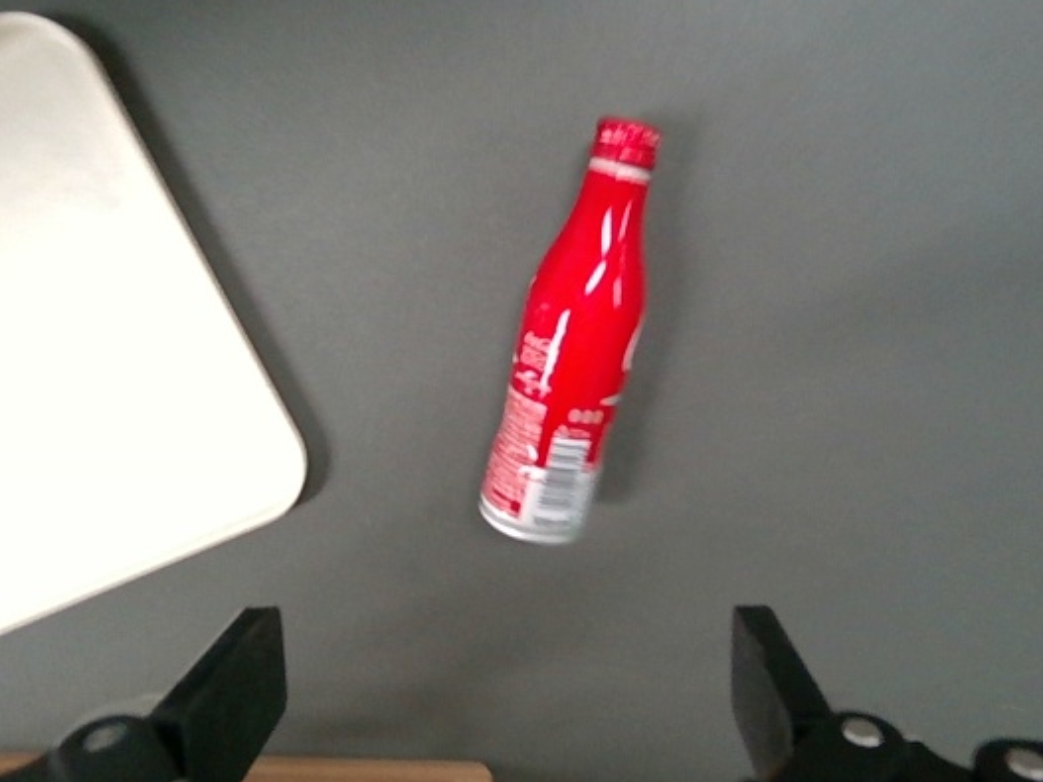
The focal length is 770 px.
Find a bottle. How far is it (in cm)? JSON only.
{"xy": [584, 303], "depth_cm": 30.2}
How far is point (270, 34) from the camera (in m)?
0.333
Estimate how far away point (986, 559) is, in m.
0.364
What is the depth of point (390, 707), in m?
0.406
